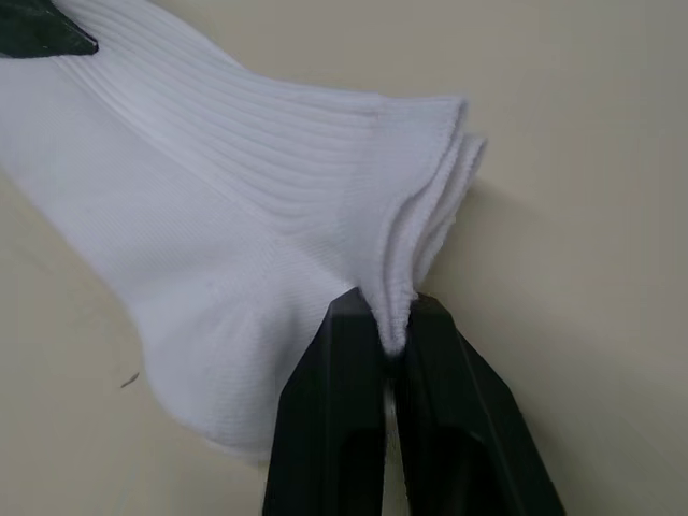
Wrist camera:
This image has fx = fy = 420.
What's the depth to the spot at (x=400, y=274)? 3.1 inches
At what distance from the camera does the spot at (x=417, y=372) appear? 2.5 inches
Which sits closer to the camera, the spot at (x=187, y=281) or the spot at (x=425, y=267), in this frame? the spot at (x=425, y=267)
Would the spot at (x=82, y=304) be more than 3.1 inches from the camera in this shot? yep
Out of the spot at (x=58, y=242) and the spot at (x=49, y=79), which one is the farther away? the spot at (x=49, y=79)
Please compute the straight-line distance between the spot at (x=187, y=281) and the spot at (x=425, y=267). 2.4 inches
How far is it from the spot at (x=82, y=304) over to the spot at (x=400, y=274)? 3.8 inches
